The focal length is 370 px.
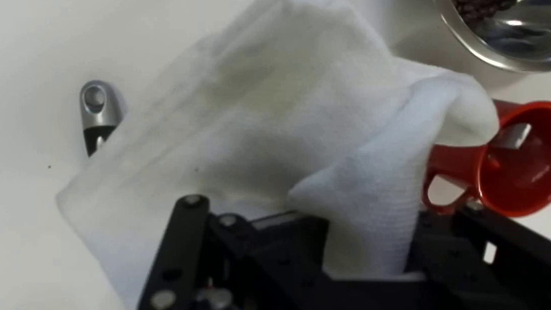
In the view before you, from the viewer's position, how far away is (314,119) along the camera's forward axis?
0.438 feet

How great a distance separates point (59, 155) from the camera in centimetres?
28.2

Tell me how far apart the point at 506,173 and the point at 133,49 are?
29.0cm

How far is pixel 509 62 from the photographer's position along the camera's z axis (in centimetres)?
22.9

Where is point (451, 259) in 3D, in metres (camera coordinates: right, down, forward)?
(0.046, 0.027, 0.097)

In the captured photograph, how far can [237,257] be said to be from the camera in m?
0.100

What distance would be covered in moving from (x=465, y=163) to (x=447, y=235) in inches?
6.61

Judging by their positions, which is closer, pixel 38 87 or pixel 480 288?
pixel 480 288

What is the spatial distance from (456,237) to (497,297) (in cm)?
2.9

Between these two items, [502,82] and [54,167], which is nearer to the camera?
[54,167]

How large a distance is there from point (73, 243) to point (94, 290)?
49mm

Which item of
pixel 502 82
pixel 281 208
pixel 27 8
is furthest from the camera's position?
pixel 502 82

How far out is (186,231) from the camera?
0.356 ft

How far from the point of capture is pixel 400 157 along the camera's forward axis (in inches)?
4.40

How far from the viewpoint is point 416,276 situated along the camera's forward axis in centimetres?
9.7

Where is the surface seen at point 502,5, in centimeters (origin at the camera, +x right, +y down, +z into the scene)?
(17.5, -11.5, 28.6)

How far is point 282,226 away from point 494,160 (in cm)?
23.0

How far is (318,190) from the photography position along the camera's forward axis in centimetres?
12.1

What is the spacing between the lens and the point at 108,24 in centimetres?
26.4

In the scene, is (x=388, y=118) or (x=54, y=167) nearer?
(x=388, y=118)

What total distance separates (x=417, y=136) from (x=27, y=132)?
279 mm

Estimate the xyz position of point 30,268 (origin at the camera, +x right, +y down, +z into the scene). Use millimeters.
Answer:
(-203, 94, 304)

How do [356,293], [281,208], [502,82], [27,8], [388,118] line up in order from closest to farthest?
1. [356,293]
2. [388,118]
3. [281,208]
4. [27,8]
5. [502,82]
